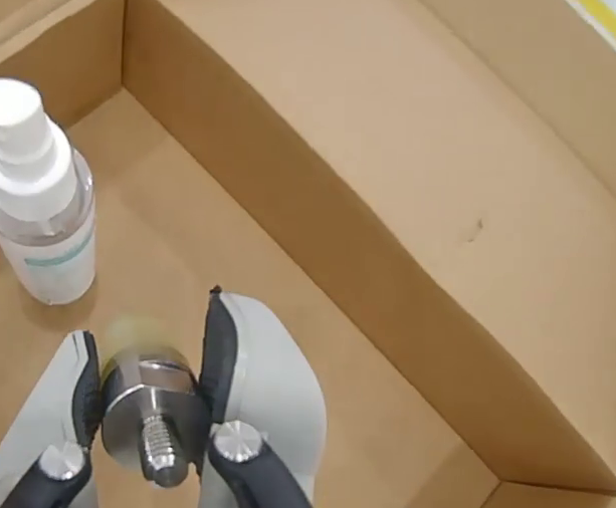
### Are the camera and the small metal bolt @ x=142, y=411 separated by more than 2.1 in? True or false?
True.

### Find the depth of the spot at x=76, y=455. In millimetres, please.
Approximately 77 mm.

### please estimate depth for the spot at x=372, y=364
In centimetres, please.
Approximately 27.5 cm.

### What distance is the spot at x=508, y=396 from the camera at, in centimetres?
Approximately 24.2 cm.

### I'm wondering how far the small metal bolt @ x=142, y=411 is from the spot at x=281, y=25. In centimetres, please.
Approximately 22.2 cm.

